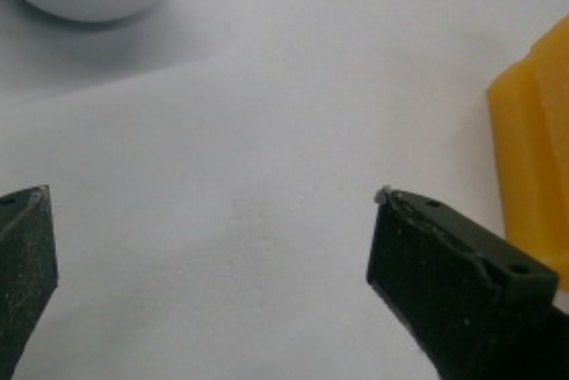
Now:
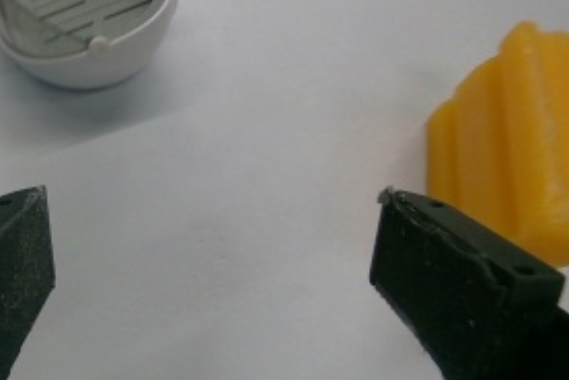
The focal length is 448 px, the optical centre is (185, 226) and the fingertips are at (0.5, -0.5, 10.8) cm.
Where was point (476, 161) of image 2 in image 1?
out of view
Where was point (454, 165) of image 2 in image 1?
[540, 133]
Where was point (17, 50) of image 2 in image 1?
out of view
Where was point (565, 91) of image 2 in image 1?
out of view
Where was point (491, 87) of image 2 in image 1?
out of view
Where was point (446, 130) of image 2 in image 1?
[521, 94]
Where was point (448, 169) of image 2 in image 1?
[529, 139]
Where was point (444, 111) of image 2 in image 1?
[514, 75]
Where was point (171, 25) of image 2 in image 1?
out of view
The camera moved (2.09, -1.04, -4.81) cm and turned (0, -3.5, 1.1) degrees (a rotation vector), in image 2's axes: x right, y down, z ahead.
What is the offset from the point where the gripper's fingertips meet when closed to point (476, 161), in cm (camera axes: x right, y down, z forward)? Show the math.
Match in image 1: out of view, so can't triangulate
Depth by eye ≈ 20.0 cm
Right of the camera ≈ 13.2 cm
Down from the camera ≈ -2.9 cm
Offset = (right, down, depth) − fingertips = (13.2, -2.9, 20.0) − (0.5, -0.5, 10.8) = (12.7, -2.4, 9.2) cm
Between the fingers? no
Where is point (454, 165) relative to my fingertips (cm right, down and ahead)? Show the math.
Match in image 1: (540, 133)
Lens distortion: small
Without the rotation = (540, 133) rotated by (0, 3.5, -1.1) degrees = (585, 121)
Parallax in x = 585 − 454 = 131 px
Pixels from centre = 585 − 185 = 400 px
Depth = (focal length × move right − pixels from centre × move ahead) / parallax = (448 × 2.09 − 400 × (-4.81)) / 131 = (936.32 − (-1924)) / 131 = 2860.32 / 131 = 21.8 cm
Right of the camera ≈ 13.3 cm
Down from the camera ≈ -3.0 cm
Offset = (right, down, depth) − fingertips = (13.3, -3.0, 21.8) − (0.5, -0.5, 10.8) = (12.8, -2.5, 11.0) cm
Between the fingers? no
